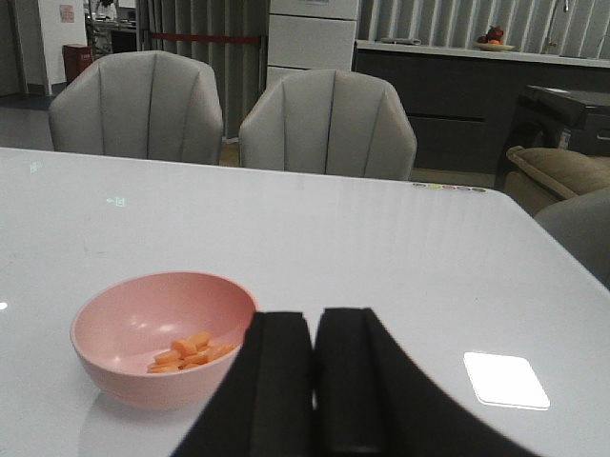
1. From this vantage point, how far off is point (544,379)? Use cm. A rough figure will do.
41 centimeters
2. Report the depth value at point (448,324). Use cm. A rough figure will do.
48 centimeters
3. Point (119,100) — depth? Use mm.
1362 millimeters
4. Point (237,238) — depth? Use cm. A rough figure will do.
63 centimeters
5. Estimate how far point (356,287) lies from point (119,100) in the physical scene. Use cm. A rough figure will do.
110 centimeters
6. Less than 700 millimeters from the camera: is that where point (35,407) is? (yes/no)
Yes
